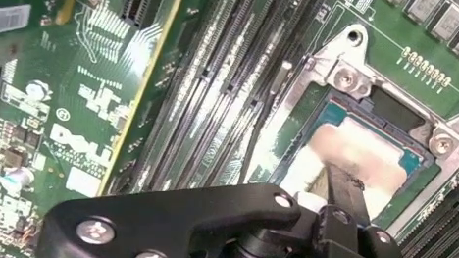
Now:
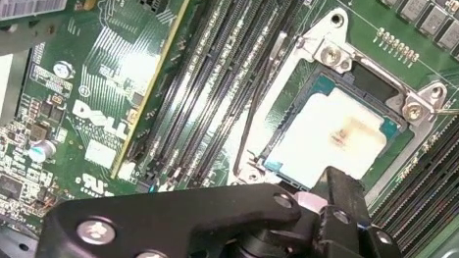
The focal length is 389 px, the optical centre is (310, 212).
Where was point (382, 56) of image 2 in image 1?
[406, 80]
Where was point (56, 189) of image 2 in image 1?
[36, 219]
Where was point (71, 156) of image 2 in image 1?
[50, 184]
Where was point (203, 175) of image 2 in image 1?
hidden
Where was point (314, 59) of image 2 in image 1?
[326, 83]
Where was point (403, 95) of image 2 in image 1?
[430, 126]
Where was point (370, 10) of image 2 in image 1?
[394, 26]
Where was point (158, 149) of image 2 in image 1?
[147, 179]
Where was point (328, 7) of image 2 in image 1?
[344, 22]
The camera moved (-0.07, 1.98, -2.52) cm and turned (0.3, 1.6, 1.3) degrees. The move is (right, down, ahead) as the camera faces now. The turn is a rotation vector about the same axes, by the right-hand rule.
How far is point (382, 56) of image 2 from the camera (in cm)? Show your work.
In image 1: (406, 80)
Lens distortion: small
Corrected for the turn = (406, 80) rotated by (-0.3, -1.6, -1.3) degrees = (391, 81)
Parallax in y = 81 - 56 = 25 px
Pixels from centre = 81 - 212 = -131 px
Depth = (focal length * move down - pixels from centre * move ahead) / parallax = (389 * 1.98 - (-131) * (-2.52)) / 25 = (770.22 - 330.12) / 25 = 440.1 / 25 = 17.6 cm
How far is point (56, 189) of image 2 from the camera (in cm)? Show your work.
In image 1: (36, 219)
Lens distortion: small
Corrected for the turn = (36, 219) rotated by (-0.3, -1.6, -1.3) degrees = (20, 228)
Parallax in y = 228 - 189 = 39 px
Pixels from centre = 228 - 212 = 16 px
Depth = (focal length * move down - pixels from centre * move ahead) / parallax = (389 * 1.98 - 16 * (-2.52)) / 39 = (770.22 - (-40.32)) / 39 = 810.54 / 39 = 20.8 cm
